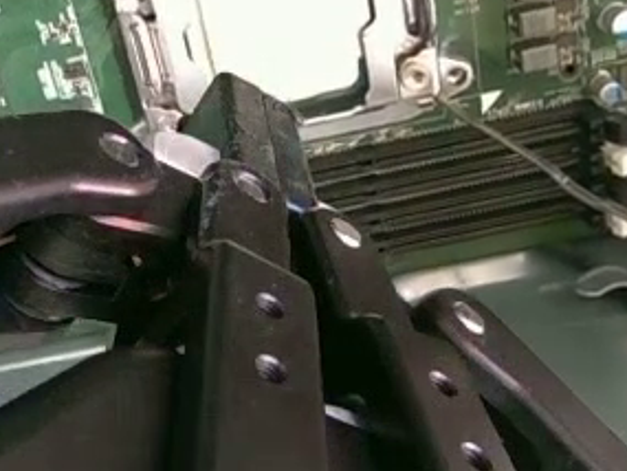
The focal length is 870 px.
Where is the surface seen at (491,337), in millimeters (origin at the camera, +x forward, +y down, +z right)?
(122, 13, 23)

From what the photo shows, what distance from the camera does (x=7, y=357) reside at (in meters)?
0.283

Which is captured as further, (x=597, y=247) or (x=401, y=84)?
(x=597, y=247)

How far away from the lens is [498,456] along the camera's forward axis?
0.301 feet

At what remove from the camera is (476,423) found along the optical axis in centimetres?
9.5

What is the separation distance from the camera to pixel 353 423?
0.097 metres

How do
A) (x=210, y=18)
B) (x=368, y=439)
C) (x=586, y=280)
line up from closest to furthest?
1. (x=368, y=439)
2. (x=210, y=18)
3. (x=586, y=280)

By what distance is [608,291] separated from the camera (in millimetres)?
274

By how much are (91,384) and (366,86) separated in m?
0.182

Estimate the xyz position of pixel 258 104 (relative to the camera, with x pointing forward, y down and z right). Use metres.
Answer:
(0.160, -0.024, -0.010)

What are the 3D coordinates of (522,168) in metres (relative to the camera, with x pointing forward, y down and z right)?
(0.275, -0.021, 0.062)

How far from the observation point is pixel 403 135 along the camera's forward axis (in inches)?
10.48

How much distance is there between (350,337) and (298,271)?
1.8cm

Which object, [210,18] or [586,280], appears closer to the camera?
[210,18]

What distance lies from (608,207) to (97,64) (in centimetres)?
15.5

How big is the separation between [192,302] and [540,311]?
196mm

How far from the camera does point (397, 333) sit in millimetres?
104

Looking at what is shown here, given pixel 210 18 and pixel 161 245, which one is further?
pixel 210 18

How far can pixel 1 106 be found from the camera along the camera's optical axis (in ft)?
0.799

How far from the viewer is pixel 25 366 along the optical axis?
11.07 inches

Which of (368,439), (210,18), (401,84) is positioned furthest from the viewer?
(401,84)

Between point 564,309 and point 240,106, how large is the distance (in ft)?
0.498
